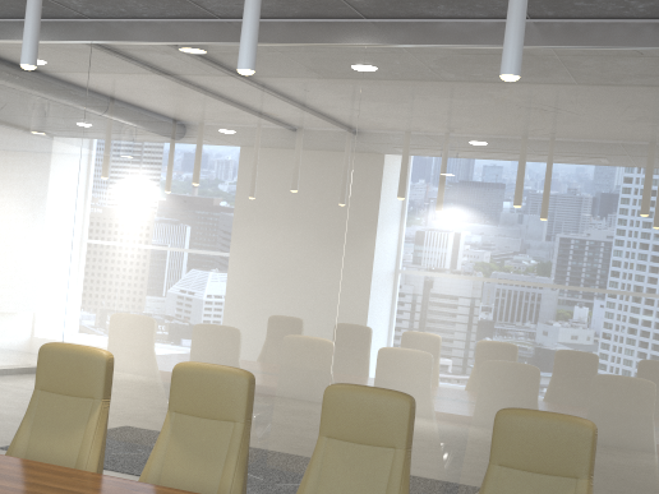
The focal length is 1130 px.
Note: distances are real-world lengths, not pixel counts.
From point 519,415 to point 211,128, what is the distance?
3368 mm

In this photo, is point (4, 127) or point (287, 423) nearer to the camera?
point (287, 423)

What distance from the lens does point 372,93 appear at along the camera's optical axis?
714 centimetres

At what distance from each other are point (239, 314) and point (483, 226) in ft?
5.48

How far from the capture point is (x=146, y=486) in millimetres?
4837

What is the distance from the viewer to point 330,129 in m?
7.22

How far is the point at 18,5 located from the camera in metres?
7.60

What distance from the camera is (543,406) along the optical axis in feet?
21.9

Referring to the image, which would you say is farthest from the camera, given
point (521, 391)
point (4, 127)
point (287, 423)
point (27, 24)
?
point (4, 127)

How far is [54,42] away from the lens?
796 cm

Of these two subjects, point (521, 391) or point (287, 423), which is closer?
point (521, 391)

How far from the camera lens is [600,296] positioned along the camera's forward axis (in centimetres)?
661

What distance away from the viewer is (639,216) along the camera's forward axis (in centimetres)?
657

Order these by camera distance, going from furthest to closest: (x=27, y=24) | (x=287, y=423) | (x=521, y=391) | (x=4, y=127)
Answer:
(x=4, y=127)
(x=287, y=423)
(x=521, y=391)
(x=27, y=24)

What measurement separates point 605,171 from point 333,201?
1635 millimetres

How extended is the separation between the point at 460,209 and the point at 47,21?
3.26 metres

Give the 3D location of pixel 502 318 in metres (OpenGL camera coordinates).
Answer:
(1.01, -0.43, -6.79)

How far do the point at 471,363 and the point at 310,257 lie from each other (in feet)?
3.98

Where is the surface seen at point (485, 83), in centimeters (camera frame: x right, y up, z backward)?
(92, 97, -691)

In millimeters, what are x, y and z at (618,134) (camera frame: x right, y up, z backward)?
(1627, 630, -6633)

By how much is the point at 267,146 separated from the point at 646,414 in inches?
111

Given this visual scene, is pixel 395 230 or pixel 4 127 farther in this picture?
pixel 4 127

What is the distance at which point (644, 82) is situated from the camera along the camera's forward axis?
6607 millimetres
